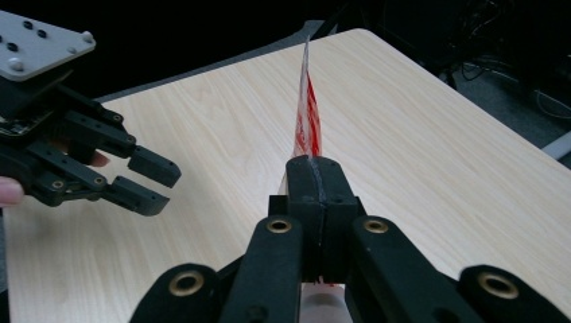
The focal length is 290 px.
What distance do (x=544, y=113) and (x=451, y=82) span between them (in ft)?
1.55

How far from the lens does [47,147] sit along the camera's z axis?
0.19 meters

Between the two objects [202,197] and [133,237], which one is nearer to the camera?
[133,237]

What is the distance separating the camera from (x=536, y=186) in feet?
1.17

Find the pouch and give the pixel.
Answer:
[307,115]

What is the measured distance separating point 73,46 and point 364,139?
316 millimetres

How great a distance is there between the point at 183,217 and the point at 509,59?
191.5 centimetres

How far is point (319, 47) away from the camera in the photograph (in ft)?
1.68

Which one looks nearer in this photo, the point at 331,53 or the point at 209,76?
the point at 209,76

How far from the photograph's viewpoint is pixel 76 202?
30.5 centimetres

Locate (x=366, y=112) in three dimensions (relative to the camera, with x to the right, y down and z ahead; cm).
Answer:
(11.7, -7.0, 41.8)

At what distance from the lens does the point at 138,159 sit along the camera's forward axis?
0.763 ft

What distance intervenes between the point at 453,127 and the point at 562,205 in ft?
0.49

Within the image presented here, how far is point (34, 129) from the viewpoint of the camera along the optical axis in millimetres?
183

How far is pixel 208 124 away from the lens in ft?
1.26

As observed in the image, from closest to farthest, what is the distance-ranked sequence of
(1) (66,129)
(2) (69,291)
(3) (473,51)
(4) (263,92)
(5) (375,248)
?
(5) (375,248) → (1) (66,129) → (2) (69,291) → (4) (263,92) → (3) (473,51)

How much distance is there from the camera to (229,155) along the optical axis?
355mm

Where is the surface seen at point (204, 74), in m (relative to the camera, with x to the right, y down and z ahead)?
(-0.124, -0.132, 0.447)
